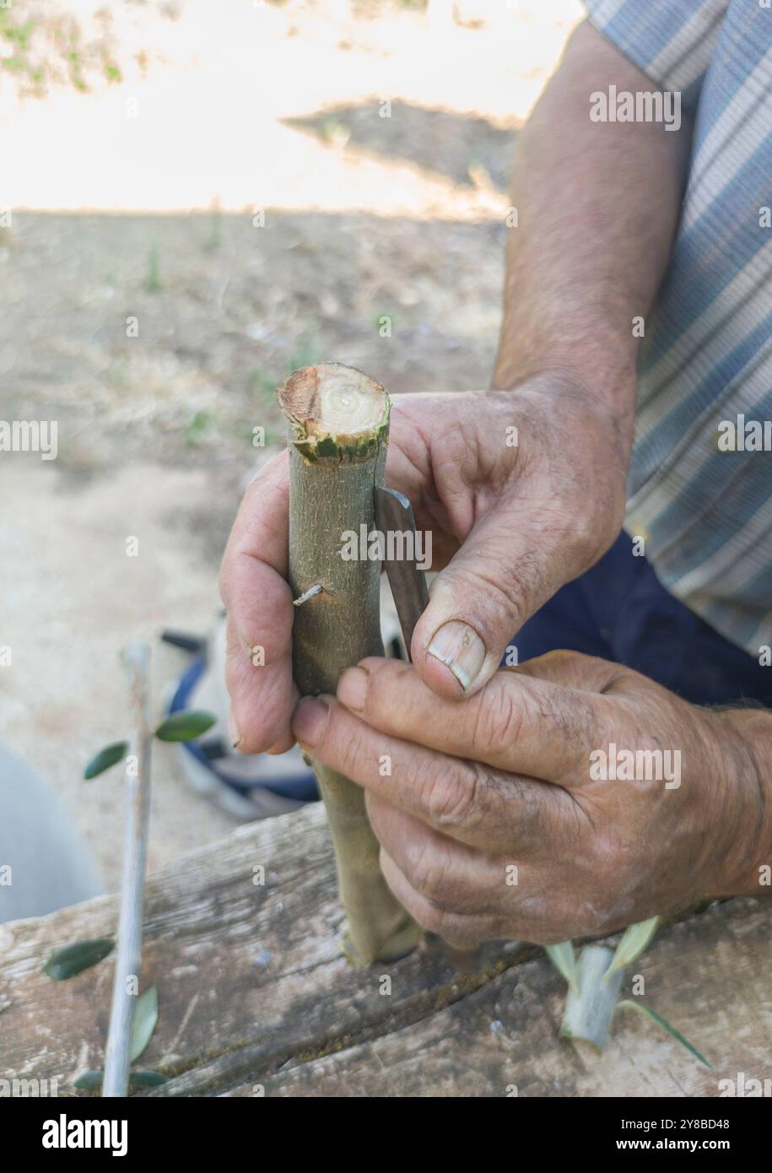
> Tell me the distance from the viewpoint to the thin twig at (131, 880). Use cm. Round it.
Depth: 60cm.
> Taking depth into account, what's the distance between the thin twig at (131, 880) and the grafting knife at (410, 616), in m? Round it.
Looks like 0.16m.
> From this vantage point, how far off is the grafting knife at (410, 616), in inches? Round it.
About 21in from the camera.
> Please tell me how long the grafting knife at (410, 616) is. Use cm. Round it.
16cm or so.
